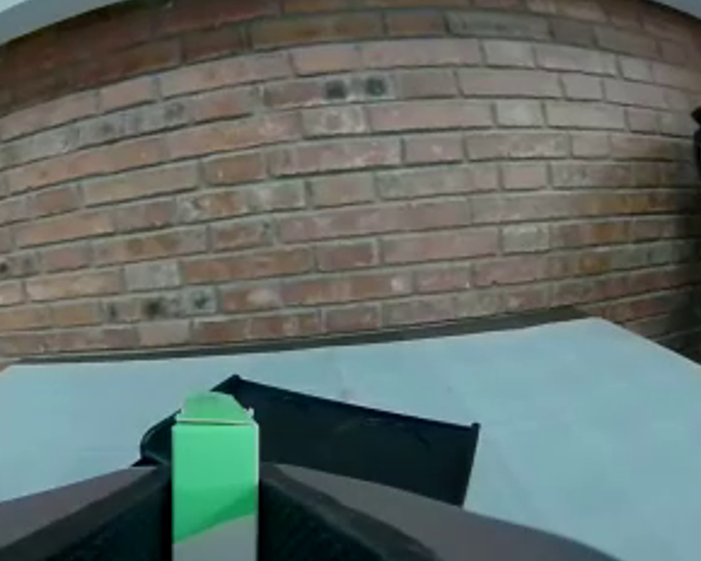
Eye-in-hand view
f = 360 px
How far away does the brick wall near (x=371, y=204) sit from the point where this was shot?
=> ~0.655 m
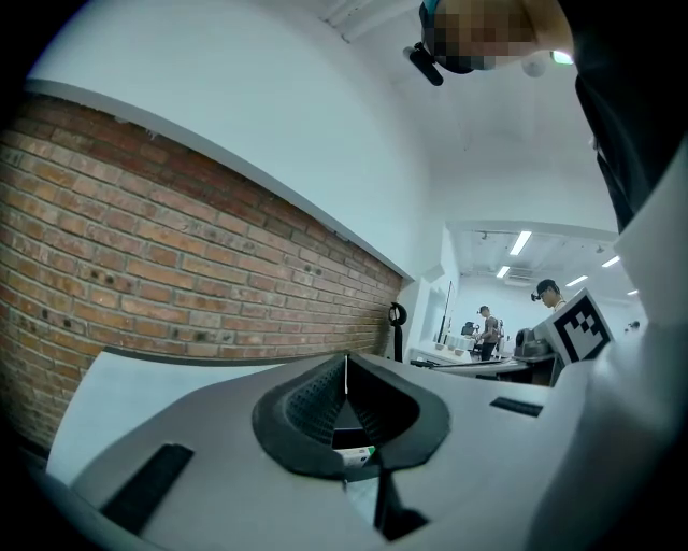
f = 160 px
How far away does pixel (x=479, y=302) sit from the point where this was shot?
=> ~4.317 m
